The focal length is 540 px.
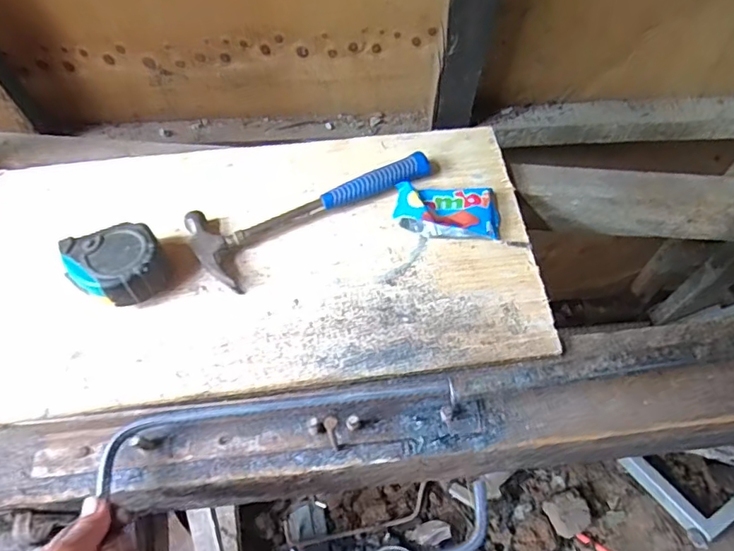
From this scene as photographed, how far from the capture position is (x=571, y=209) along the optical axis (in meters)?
0.648

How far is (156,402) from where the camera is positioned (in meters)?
0.491

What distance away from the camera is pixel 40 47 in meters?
0.733

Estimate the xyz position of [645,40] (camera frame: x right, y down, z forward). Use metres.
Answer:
(0.436, -0.366, 0.821)

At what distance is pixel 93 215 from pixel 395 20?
0.448 meters

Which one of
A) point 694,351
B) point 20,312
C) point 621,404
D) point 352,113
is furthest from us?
point 352,113

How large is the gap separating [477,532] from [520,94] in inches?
27.61

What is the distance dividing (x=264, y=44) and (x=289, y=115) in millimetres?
124

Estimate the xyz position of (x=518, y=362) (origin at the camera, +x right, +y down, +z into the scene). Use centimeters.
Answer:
(14.8, 8.4, 50.8)

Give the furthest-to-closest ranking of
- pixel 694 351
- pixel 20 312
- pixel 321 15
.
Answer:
pixel 321 15 > pixel 20 312 > pixel 694 351

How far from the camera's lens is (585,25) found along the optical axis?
76.6 centimetres

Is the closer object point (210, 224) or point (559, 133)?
point (210, 224)

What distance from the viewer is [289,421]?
0.481 m

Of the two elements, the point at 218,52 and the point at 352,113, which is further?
the point at 352,113

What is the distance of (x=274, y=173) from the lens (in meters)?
0.640

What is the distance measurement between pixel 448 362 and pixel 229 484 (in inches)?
8.70

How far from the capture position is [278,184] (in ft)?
2.073

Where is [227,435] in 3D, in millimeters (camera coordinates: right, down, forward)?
(-120, 141, 480)

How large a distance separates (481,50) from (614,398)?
49.3cm

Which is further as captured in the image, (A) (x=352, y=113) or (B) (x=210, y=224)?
(A) (x=352, y=113)

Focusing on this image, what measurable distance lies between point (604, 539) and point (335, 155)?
104.9 centimetres

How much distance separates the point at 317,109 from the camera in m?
0.845

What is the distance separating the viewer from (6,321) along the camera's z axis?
54.4 centimetres
